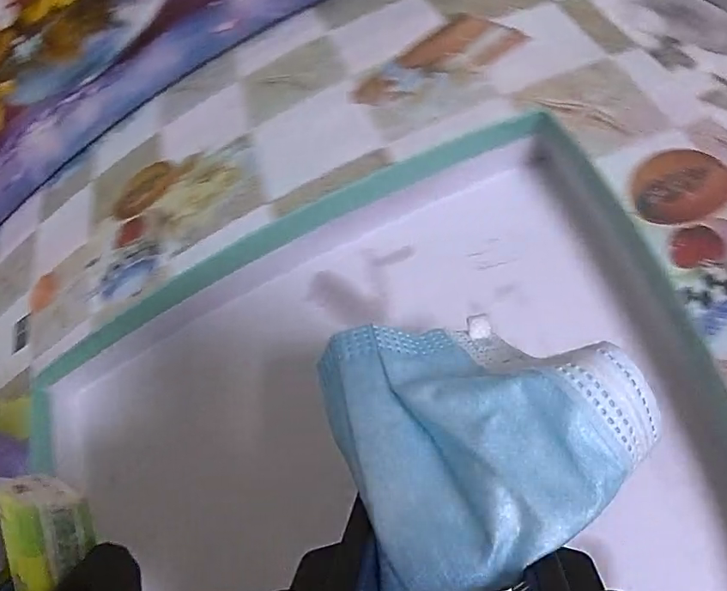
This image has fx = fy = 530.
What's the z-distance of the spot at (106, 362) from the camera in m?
0.258 m.
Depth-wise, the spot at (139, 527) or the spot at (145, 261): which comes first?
The spot at (139, 527).
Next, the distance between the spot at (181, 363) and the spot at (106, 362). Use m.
0.051 m.
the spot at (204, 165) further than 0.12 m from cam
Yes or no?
Yes.
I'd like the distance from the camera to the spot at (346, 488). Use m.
0.193 m.
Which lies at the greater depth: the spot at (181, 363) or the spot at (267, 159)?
The spot at (267, 159).
